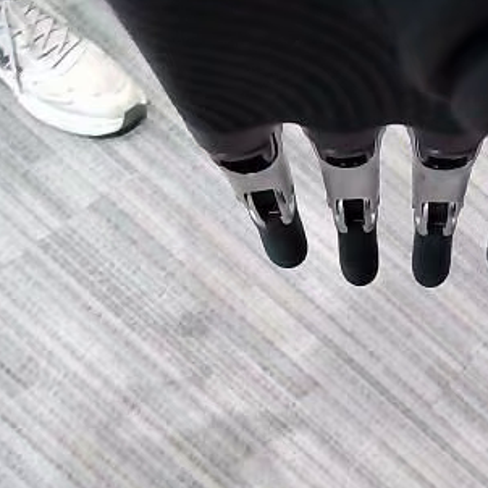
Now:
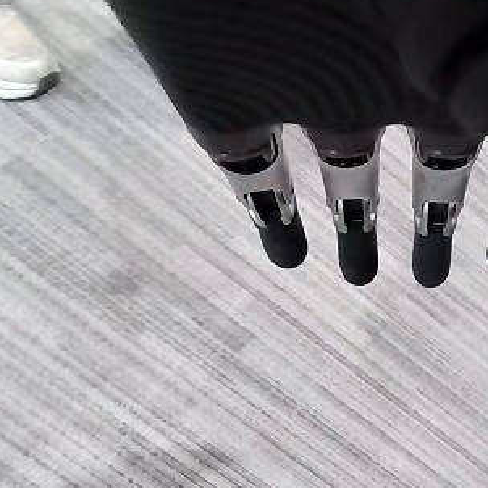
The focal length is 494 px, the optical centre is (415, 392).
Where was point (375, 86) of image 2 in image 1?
on the gripper
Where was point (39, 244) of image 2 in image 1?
[118, 284]
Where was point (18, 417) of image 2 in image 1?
[84, 459]
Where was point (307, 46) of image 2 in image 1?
on the gripper
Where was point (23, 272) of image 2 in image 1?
[101, 312]
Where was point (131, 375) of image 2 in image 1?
[193, 421]
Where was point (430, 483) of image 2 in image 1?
out of view
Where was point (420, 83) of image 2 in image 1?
on the gripper
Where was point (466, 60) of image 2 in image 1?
on the gripper
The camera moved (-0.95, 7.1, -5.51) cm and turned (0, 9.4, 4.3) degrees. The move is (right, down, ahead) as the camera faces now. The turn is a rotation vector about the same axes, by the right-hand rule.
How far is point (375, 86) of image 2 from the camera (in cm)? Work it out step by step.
In image 1: it moves with the camera, so can't triangulate
Depth by eye ≈ 7.5 cm
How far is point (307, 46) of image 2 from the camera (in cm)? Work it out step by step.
In image 1: it moves with the camera, so can't triangulate
Depth by eye ≈ 6.9 cm
